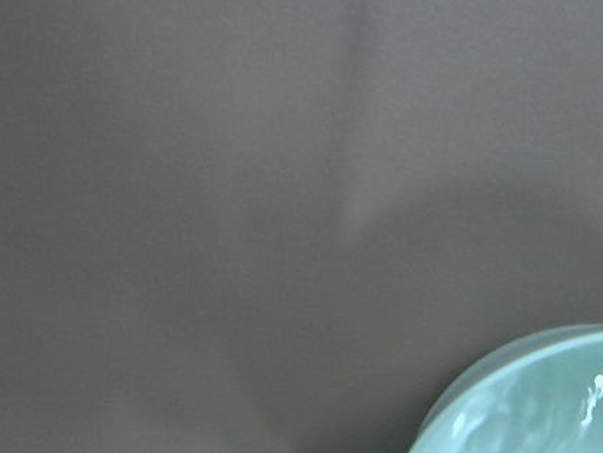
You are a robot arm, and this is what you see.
Operator: How far back from the lens is the point at (382, 123)?
[a] 0.37 meters
[b] 0.80 meters
[c] 0.17 meters
Robot: [c]
Operator: How far back from the lens is the point at (534, 120)?
[a] 0.17 meters
[b] 0.11 meters
Robot: [a]
Operator: How far back from the lens is the point at (162, 51)?
[a] 0.65 meters
[b] 0.32 meters
[c] 1.31 meters
[d] 0.16 meters
Robot: [d]
Operator: How far back from the lens is the point at (566, 288)?
[a] 0.38 meters
[b] 0.18 meters
Robot: [b]
Operator: How far back from the lens is the point at (200, 107)?
[a] 0.29 meters
[b] 0.16 meters
Robot: [b]
Operator: How far back from the lens is the point at (191, 199)?
[a] 0.17 meters
[b] 0.10 meters
Robot: [a]
Operator: The point at (600, 42): more than 0.2 meters from the lens or not?
[a] Yes
[b] No
Robot: [b]
